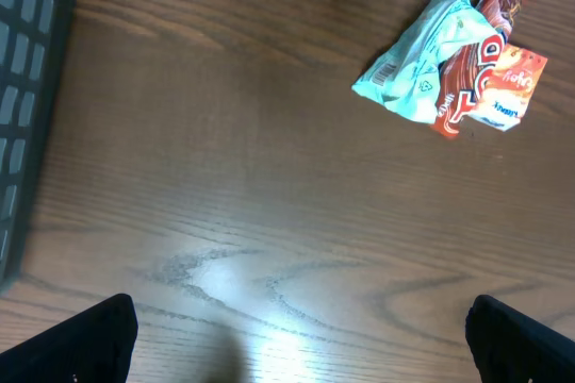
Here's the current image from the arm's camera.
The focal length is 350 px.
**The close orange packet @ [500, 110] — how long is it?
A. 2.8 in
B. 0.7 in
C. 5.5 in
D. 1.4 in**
A.

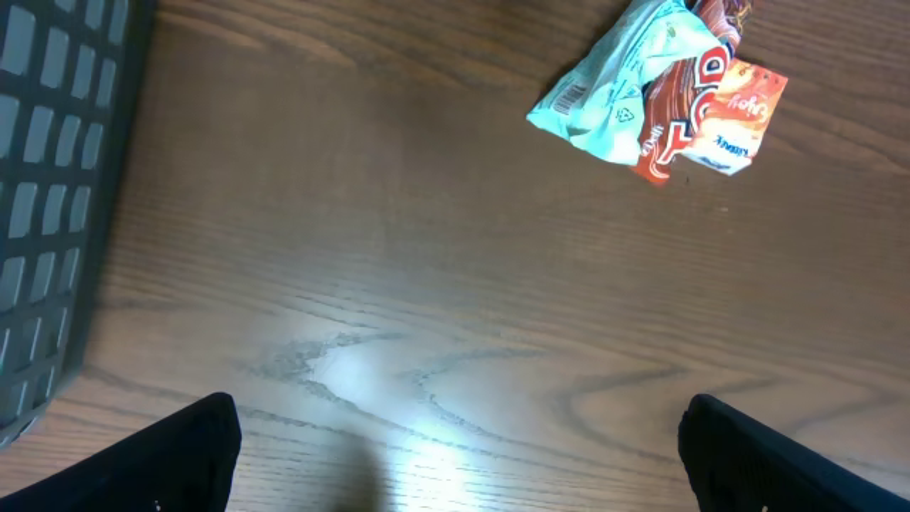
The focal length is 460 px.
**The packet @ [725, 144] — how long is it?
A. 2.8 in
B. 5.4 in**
A.

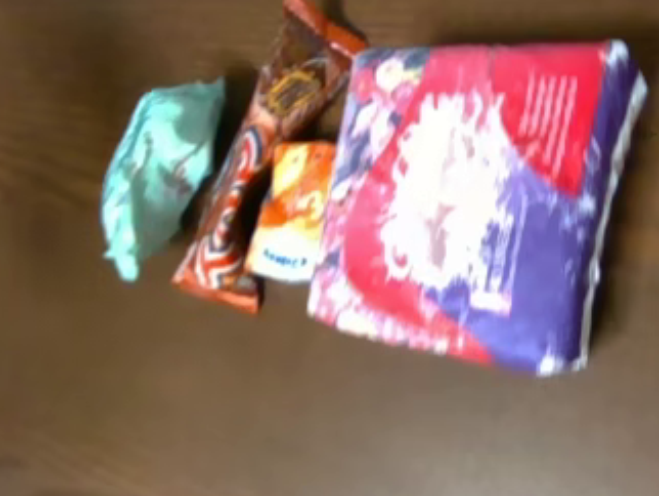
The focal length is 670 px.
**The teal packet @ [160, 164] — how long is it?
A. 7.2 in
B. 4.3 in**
B.

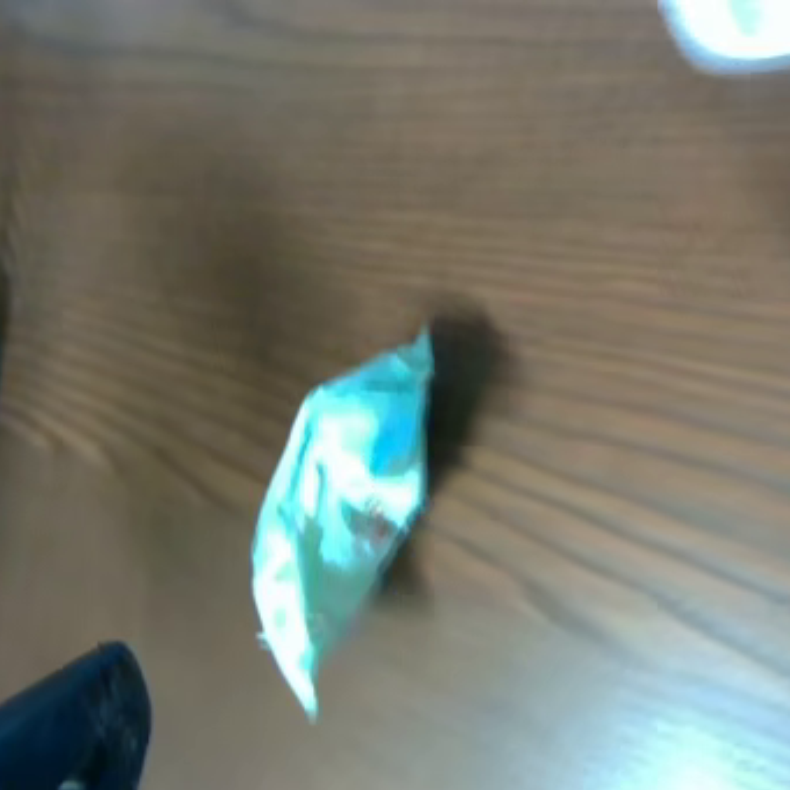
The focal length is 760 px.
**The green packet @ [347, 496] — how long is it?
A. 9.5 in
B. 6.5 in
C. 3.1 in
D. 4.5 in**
D.

